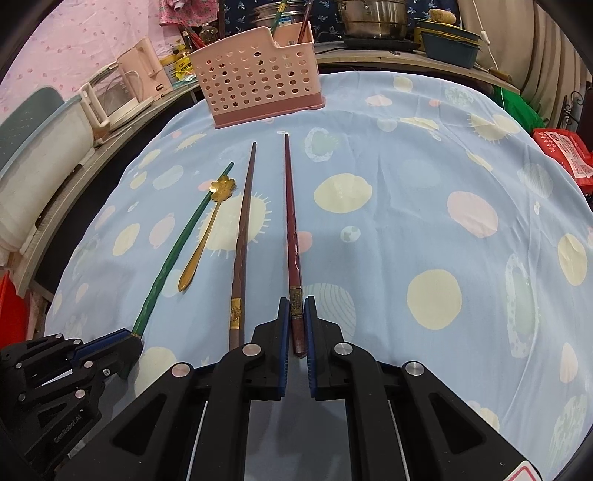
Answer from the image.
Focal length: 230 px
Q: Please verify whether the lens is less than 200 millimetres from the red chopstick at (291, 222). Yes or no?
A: Yes
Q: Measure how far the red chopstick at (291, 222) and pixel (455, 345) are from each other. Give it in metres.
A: Going straight from the red chopstick at (291, 222) to pixel (455, 345) covers 0.136 metres.
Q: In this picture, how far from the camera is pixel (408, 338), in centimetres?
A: From the viewpoint of this photo, pixel (408, 338) is 10.5 centimetres away.
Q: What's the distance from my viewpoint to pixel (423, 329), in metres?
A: Pixel (423, 329) is at a depth of 0.106 metres.
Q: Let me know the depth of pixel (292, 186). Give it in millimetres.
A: The estimated depth of pixel (292, 186) from the camera is 194 millimetres.
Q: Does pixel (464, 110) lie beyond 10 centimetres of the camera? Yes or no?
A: Yes
